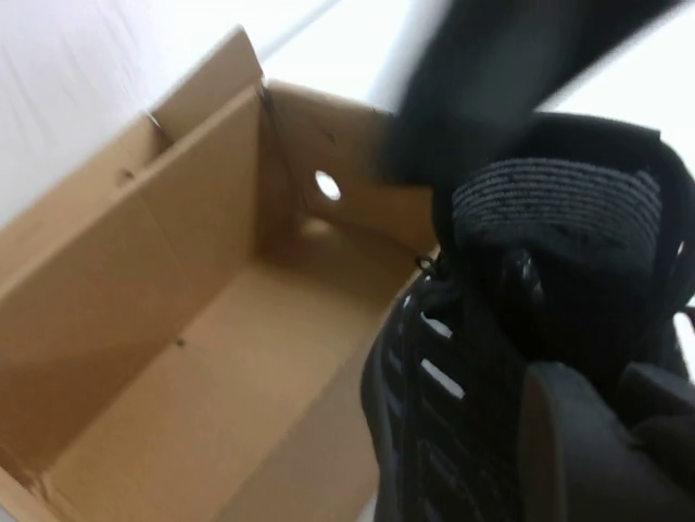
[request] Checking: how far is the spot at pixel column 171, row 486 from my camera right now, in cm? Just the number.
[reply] 42.5
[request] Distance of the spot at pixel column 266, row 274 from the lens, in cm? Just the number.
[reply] 53.8
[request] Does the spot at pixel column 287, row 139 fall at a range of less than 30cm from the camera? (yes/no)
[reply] no
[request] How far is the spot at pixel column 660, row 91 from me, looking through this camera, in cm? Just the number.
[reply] 60.2
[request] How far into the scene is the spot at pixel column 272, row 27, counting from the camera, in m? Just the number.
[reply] 0.780
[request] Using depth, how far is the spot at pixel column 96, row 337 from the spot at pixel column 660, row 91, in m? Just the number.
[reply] 0.523
